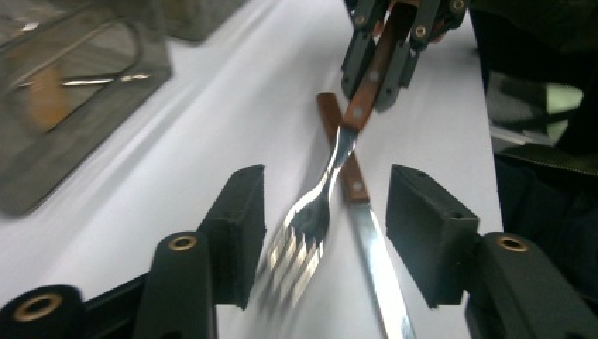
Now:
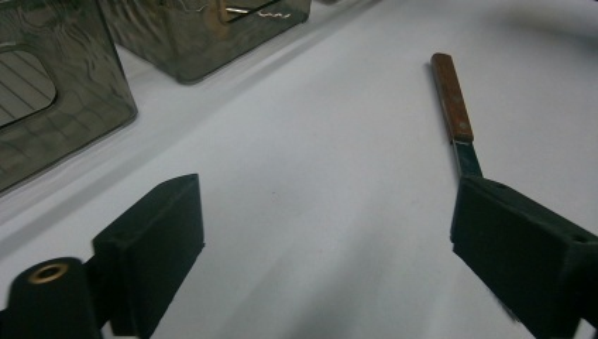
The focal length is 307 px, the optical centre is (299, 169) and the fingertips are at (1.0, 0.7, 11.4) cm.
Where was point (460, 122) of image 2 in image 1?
[354, 182]
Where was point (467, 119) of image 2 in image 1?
[360, 175]
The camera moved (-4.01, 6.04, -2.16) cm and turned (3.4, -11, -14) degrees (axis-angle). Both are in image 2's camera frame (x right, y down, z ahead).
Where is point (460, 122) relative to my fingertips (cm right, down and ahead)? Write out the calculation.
Match in image 1: (354, 182)
Lens distortion: small
Corrected for the turn = (354, 182) rotated by (-3.4, 11, 14) degrees = (410, 223)
Disparity in y = 223 − 122 = 101 px
Pixels from centre = 223 − 169 = 54 px
Depth = (focal length × move down − pixels from centre × move ahead) ÷ disparity = (307 × 6.04 − 54 × (-2.16)) ÷ 101 = (1854.28 − (-116.64)) ÷ 101 = 1970.92 ÷ 101 = 19.5 cm
Right of the camera = (x − centre x) × depth ÷ focal length = (460 − 299) × 19.5 ÷ 307 = 10.2 cm
Down from the camera = (y − centre y) × depth ÷ focal length = (122 − 169) × 19.5 ÷ 307 = -3.0 cm
From the fingertips = (right, down, depth) − fingertips = (10.2, -3.0, 19.5) − (1.0, 0.7, 11.4) = (9.2, -3.7, 8.1) cm
Would the fingertips close on that exact spot? no
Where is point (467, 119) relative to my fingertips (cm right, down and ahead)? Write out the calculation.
Match in image 1: (360, 175)
Lens distortion: small
Corrected for the turn = (360, 175) rotated by (-3.4, 11, 14) degrees = (418, 217)
Disparity in y = 217 − 119 = 98 px
Pixels from centre = 217 − 169 = 48 px
Depth = (focal length × move down − pixels from centre × move ahead) ÷ disparity = (307 × 6.04 − 48 × (-2.16)) ÷ 98 = (1854.28 − (-103.68)) ÷ 98 = 1957.96 ÷ 98 = 20.0 cm
Right of the camera = (x − centre x) × depth ÷ focal length = (467 − 299) × 20.0 ÷ 307 = 10.9 cm
Down from the camera = (y − centre y) × depth ÷ focal length = (119 − 169) × 20.0 ÷ 307 = -3.3 cm
From the fingertips = (right, down, depth) − fingertips = (10.9, -3.3, 20.0) − (1.0, 0.7, 11.4) = (9.9, -4.0, 8.6) cm
Would the fingertips close on that exact spot? no
